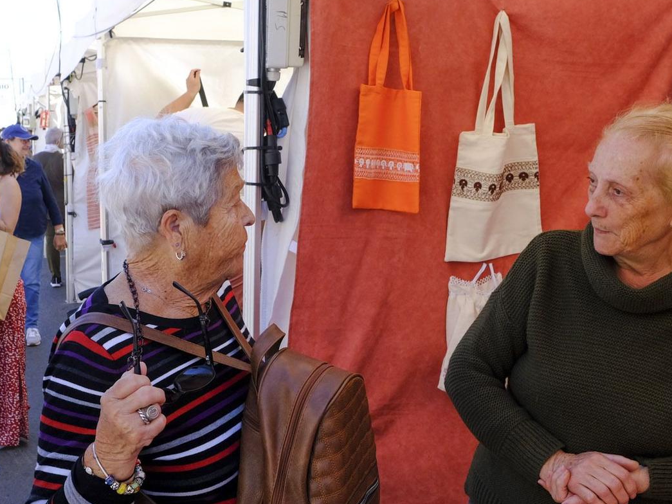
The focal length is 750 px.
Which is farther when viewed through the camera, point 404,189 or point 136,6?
point 136,6

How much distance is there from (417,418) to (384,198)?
82 centimetres

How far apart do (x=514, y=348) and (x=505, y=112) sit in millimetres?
1040

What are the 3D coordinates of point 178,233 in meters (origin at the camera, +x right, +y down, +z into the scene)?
(-0.31, -0.04, 1.43)

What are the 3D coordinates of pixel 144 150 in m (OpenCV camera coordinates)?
(-0.38, -0.20, 1.45)

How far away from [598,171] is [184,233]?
1056 millimetres

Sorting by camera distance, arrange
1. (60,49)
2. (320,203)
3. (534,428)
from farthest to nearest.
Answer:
1. (60,49)
2. (320,203)
3. (534,428)

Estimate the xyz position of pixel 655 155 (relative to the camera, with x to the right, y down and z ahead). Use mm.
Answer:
(733, -225, 1845)

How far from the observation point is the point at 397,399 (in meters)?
2.74

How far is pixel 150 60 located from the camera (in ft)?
20.5

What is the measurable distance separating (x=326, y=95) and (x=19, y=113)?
2776 centimetres

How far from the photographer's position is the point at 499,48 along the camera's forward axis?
268 cm

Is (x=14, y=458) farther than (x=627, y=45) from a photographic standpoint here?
Yes

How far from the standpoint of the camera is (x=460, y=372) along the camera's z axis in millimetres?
1979

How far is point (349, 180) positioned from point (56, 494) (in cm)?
160

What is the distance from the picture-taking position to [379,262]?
2665 mm

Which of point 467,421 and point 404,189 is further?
point 404,189

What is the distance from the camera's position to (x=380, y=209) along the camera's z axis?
262 centimetres

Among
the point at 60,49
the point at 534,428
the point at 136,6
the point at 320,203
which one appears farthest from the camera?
the point at 60,49

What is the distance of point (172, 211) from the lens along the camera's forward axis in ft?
4.67

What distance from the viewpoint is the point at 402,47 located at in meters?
2.56

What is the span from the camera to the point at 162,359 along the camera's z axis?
1352 mm

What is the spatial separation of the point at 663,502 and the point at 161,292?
1214mm
